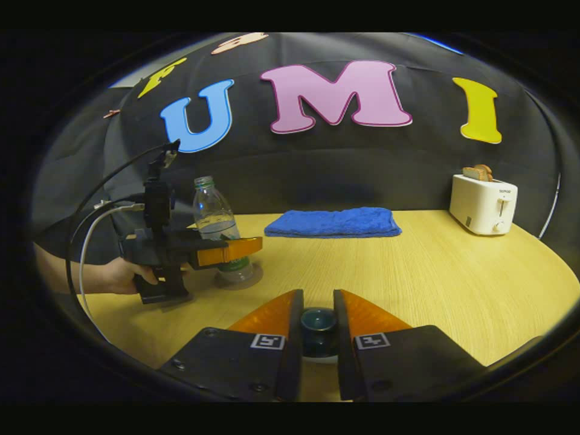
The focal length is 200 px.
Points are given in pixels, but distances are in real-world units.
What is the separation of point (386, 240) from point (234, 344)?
17.94 inches

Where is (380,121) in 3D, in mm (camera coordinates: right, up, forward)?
(252, 321, 452)

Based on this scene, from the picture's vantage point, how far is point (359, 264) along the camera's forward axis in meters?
0.361

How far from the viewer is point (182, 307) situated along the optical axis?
0.962 ft

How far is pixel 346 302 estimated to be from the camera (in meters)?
0.115

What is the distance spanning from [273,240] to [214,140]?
46.6cm

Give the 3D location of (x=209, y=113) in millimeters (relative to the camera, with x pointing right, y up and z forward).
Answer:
(-314, 433, 581)

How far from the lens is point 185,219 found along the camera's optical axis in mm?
868

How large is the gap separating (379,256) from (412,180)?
34.0 cm

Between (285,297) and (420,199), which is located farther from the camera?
(420,199)

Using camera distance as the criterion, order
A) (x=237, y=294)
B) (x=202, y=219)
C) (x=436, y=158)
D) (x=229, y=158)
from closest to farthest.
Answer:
1. (x=202, y=219)
2. (x=237, y=294)
3. (x=436, y=158)
4. (x=229, y=158)

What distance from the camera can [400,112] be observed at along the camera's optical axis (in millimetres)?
415

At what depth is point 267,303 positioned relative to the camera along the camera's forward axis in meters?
0.119

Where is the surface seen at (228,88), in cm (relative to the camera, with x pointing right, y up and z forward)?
(-24.2, 52.2, 52.4)

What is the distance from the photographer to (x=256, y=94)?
516 mm

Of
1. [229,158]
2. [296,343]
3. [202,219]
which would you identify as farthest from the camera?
[229,158]

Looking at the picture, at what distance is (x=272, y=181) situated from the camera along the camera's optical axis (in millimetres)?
669

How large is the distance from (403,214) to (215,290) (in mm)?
611

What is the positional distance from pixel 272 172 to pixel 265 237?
25.2cm

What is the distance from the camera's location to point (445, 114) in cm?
35.7

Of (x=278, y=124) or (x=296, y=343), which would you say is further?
(x=278, y=124)

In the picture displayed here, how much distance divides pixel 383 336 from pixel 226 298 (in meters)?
0.321

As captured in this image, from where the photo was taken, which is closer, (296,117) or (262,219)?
(296,117)
